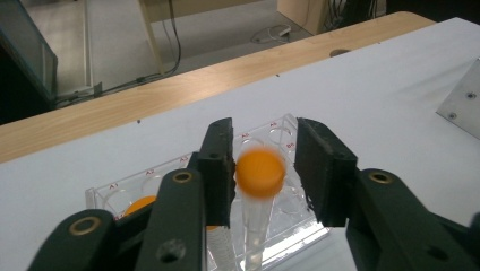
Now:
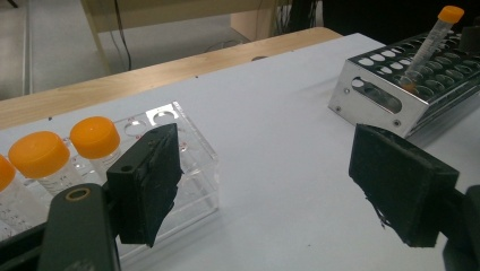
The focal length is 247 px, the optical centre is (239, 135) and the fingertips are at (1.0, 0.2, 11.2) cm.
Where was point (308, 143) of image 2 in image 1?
[420, 158]
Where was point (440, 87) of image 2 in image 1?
out of view
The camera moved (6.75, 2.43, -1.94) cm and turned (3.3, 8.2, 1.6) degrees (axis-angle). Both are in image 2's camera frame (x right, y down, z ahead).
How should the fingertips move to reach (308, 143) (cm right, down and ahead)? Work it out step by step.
Same point in image 1: (420, 158)
Lens distortion: small
With the camera's turn undone = (420, 158) rotated by (-3.3, -8.2, -1.6) degrees = (372, 166)
Disparity in x = 372 − 308 = 64 px
Pixels from centre = 372 − 239 = 133 px
Depth = (focal length × move right − pixels from centre × move ahead) ÷ disparity = (247 × 6.75 − 133 × (-1.94)) ÷ 64 = (1667.25 − (-258.02)) ÷ 64 = 1925.27 ÷ 64 = 30.1 cm
Right of the camera = (x − centre x) × depth ÷ focal length = (308 − 239) × 30.1 ÷ 247 = 8.4 cm
Down from the camera = (y − centre y) × depth ÷ focal length = (143 − 135) × 30.1 ÷ 247 = 1.0 cm
From the fingertips = (right, down, depth) − fingertips = (8.4, 1.0, 30.1) − (1.0, 0.2, 11.2) = (7.4, 0.8, 18.9) cm
Between the fingers? no
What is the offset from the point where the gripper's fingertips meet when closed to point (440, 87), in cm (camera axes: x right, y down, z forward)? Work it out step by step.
Same point in image 1: out of view, so can't triangulate
Depth by eye ≈ 26.2 cm
Right of the camera ≈ 21.6 cm
Down from the camera ≈ -5.2 cm
From the fingertips = (right, down, depth) − fingertips = (21.6, -5.2, 26.2) − (1.0, 0.2, 11.2) = (20.6, -5.4, 15.0) cm
Between the fingers? no
